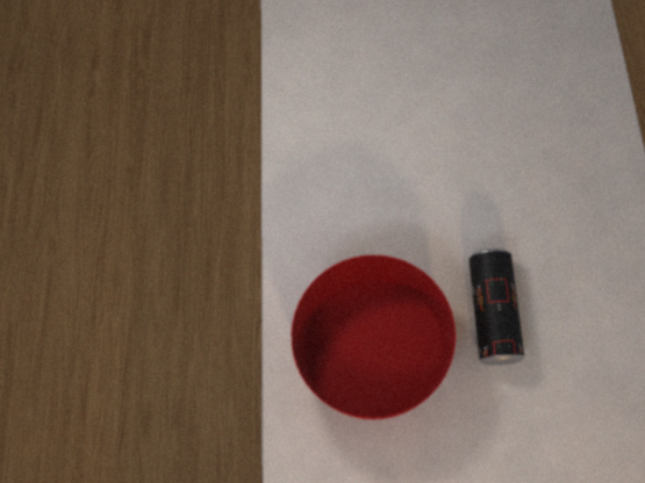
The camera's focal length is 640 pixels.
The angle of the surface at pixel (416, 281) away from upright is 3°.
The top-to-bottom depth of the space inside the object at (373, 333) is 8.9cm.
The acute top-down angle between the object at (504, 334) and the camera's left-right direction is 89°.
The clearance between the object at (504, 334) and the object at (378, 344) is 3.6cm.
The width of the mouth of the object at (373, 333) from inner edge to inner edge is 17.6cm.
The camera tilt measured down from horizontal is 70°.
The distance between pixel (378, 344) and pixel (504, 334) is 15.3cm.
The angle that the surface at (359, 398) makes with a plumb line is 90°.
